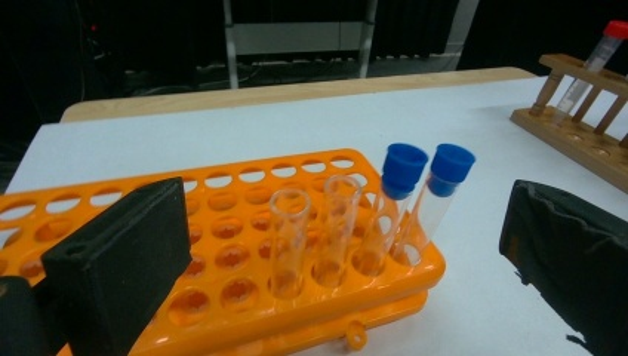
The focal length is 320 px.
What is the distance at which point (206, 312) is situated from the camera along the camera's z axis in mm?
145

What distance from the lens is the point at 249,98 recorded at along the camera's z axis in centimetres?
46.3

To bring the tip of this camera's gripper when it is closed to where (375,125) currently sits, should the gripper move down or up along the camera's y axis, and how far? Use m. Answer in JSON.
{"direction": "up", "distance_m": 0.072}

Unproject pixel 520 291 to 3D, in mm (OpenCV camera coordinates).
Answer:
(142, 78, 220)

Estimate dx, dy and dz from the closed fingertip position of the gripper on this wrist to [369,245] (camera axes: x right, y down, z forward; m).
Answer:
(0.018, 0.025, 0.045)

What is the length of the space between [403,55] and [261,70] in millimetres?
1105

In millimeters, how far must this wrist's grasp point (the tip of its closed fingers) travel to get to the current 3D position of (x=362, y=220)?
88

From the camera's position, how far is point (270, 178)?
0.725ft

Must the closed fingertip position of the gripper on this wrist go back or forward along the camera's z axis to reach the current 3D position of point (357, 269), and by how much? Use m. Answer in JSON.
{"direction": "forward", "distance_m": 0.053}

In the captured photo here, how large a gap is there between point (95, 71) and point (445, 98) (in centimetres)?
133.5

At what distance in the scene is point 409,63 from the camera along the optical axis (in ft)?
7.908

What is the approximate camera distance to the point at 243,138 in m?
0.345

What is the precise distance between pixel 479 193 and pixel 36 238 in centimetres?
33.0

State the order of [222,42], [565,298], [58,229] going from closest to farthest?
[565,298], [58,229], [222,42]

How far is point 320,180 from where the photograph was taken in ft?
0.741

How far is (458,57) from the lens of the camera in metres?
2.541

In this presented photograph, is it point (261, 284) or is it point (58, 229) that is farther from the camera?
point (58, 229)

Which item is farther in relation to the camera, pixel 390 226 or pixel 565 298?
pixel 390 226

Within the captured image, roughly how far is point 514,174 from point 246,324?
310 mm

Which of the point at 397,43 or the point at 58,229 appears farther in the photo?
the point at 397,43

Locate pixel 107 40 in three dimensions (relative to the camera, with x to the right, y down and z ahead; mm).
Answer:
(-1066, -711, 1644)

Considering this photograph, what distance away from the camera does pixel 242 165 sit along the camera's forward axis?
23.0 cm

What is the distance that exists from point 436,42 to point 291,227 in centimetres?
273.7

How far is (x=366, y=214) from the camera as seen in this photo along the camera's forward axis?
0.658ft

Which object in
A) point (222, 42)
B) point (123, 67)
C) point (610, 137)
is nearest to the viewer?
point (610, 137)

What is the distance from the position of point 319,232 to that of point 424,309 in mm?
87

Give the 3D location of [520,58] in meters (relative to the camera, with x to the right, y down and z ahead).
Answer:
(0.770, -0.448, 1.190)
